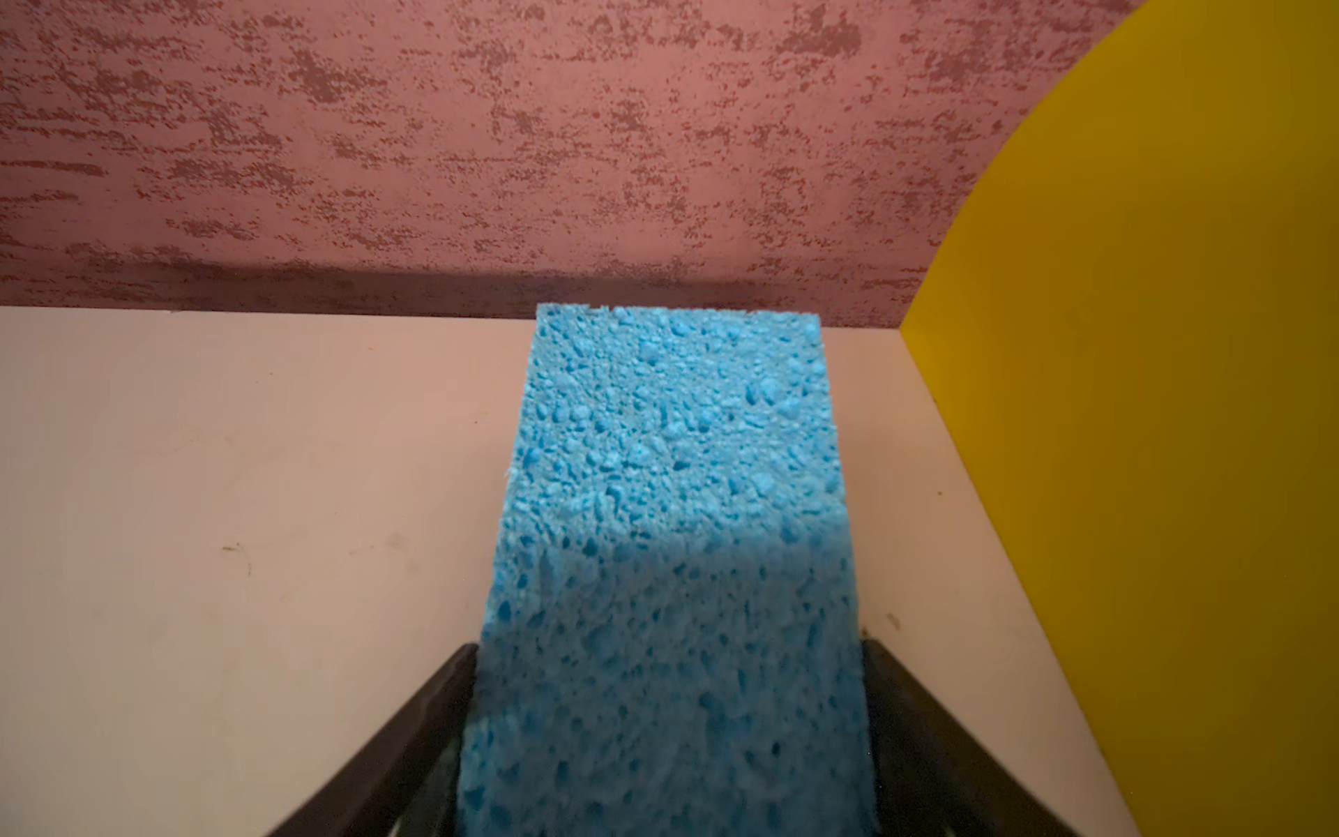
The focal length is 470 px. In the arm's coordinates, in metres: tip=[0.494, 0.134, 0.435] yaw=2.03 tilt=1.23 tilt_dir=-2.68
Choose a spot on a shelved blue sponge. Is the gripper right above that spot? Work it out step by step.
Shelved blue sponge: pixel (690, 480)
Going straight down, the gripper lands at: (663, 698)
Gap right in the image: about 0.005 m
Gap up in the image: about 0.028 m
Image right, in the arm's axes = (cos(yaw), sin(yaw)) = (cos(2.03), sin(2.03)) = (-0.443, 0.896)
Image up, in the arm's axes = (-sin(yaw), cos(yaw)) = (-0.896, -0.443)
Move = gap right * image right + gap up * image up = 0.005 * (-0.443, 0.896) + 0.028 * (-0.896, -0.443) = (-0.027, -0.008) m
Target = tip + move = (0.494, 0.134) + (-0.027, -0.008) = (0.467, 0.126) m
Length of the move = sqrt((-0.027)^2 + (-0.008)^2) = 0.028 m
Lined up (within 0.02 m)? 0.028 >= 0.02, so no
